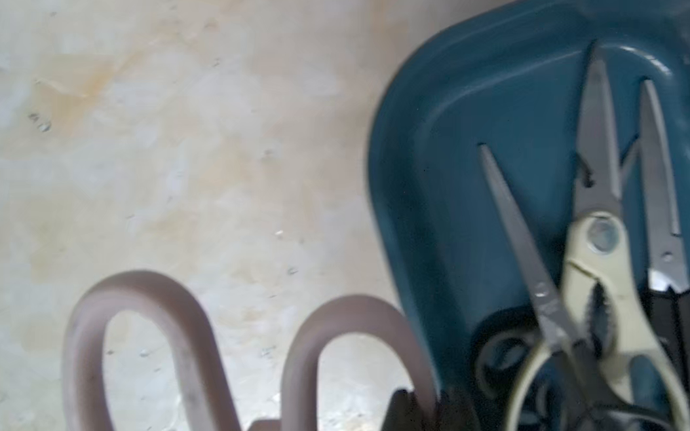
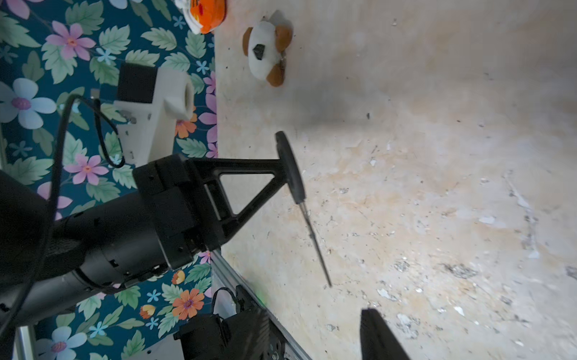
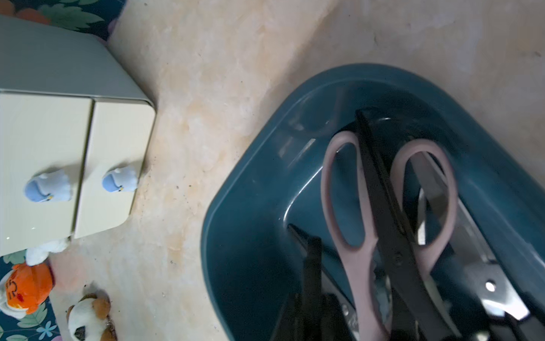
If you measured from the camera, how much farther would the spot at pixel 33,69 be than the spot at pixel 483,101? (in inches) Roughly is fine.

5 in

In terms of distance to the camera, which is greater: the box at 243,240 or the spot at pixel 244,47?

the spot at pixel 244,47

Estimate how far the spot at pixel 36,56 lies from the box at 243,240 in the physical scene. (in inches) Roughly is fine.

10 in

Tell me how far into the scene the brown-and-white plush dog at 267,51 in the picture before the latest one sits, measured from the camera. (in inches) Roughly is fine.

14 in

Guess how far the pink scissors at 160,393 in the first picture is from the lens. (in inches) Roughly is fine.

10 in

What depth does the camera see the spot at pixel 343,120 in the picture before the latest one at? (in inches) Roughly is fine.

11 in

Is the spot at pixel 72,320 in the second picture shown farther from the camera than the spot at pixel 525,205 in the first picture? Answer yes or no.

yes

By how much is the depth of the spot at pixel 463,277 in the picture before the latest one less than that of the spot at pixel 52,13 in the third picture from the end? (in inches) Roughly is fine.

2 in

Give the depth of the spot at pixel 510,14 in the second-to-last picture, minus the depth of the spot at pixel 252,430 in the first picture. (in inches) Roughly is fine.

2 in

